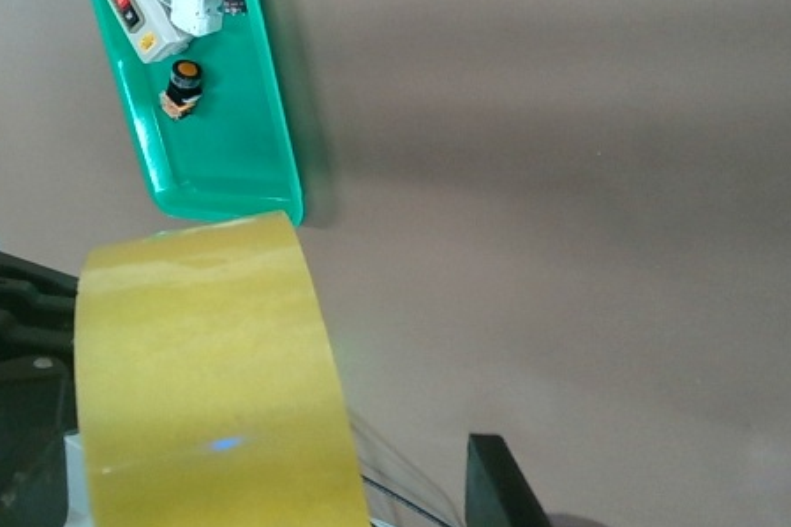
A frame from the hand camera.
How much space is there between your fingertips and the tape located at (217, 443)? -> about 50 millimeters
